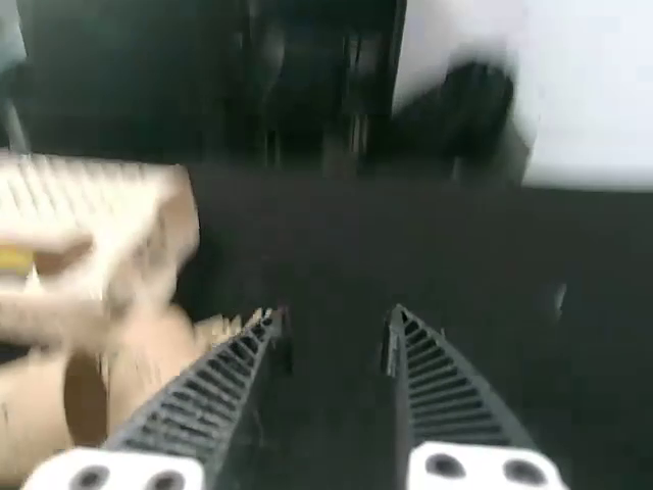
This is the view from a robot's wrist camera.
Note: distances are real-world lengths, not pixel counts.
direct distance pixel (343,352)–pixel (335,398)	1.2 inches
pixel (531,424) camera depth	11.2 inches
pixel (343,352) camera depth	12.4 inches
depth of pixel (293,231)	14.9 inches
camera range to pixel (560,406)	11.4 inches
